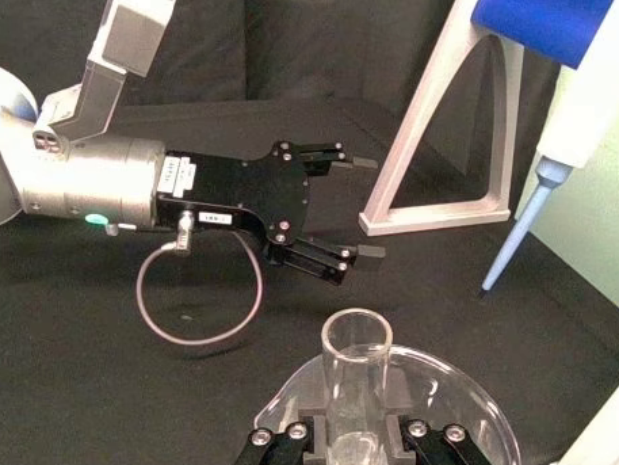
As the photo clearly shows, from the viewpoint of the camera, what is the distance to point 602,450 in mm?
294

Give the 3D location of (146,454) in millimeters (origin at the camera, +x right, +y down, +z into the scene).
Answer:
(-95, 129, 314)

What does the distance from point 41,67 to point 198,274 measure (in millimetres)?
416

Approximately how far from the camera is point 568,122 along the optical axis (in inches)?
11.65

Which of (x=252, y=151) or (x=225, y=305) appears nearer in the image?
(x=225, y=305)

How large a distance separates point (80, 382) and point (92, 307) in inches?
2.82

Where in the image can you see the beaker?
(356, 397)

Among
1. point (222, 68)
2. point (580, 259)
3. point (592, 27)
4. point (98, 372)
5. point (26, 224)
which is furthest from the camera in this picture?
point (580, 259)

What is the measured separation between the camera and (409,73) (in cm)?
81.5

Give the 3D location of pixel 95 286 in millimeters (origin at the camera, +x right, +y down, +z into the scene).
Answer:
(-169, 43, 424)

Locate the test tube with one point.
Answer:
[356,357]

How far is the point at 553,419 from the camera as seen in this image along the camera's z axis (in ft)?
1.206

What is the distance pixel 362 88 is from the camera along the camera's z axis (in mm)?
822

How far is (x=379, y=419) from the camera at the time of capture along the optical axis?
14.4 cm

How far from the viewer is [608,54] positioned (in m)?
0.275

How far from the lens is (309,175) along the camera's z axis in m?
0.391

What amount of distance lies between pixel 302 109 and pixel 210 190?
0.453 m

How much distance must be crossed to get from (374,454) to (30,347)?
0.306 metres

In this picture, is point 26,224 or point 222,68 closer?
point 26,224
